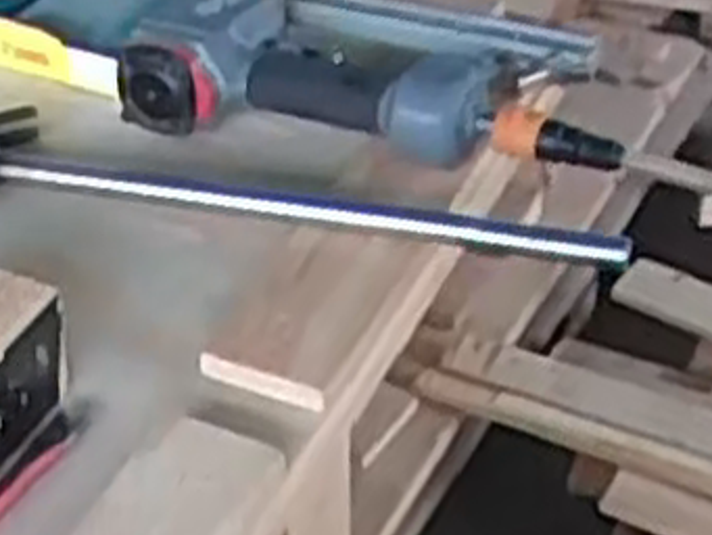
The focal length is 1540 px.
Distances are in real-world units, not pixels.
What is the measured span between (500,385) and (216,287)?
662 mm

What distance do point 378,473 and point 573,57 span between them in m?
0.527

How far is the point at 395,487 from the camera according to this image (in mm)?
1276

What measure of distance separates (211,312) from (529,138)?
18.9 centimetres

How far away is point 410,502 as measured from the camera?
1.272 metres

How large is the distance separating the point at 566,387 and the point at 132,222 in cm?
65.8

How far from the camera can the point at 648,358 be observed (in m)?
1.388

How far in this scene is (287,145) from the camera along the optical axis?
0.836 meters

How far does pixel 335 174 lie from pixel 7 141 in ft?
0.583

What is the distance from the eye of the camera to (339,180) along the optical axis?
808 mm

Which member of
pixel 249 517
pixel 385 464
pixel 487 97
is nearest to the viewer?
pixel 249 517

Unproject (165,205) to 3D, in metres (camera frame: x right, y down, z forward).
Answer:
(-0.096, -0.031, 0.774)

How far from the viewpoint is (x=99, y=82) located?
87.6 cm

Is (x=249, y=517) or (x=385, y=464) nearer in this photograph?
(x=249, y=517)

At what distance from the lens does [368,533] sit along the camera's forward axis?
4.145 feet

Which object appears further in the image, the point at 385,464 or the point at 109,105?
the point at 385,464

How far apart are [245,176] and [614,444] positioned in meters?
0.575

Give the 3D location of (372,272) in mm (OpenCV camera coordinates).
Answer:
(8, 2, 744)

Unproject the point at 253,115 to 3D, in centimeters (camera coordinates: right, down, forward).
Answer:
(-5.6, -8.3, 83.9)

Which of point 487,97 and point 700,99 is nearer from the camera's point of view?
point 487,97

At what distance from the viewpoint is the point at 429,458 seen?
50.77 inches

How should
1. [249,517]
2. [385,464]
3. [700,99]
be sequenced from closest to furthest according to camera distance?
[249,517] → [385,464] → [700,99]

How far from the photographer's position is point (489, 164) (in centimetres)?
80.7
